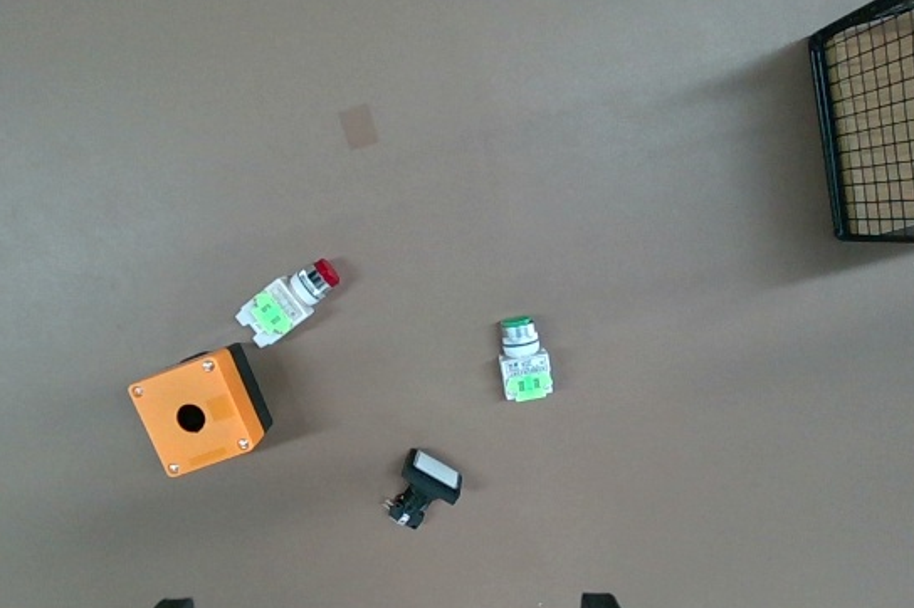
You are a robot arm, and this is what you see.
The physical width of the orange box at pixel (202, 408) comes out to 3.5 inches.
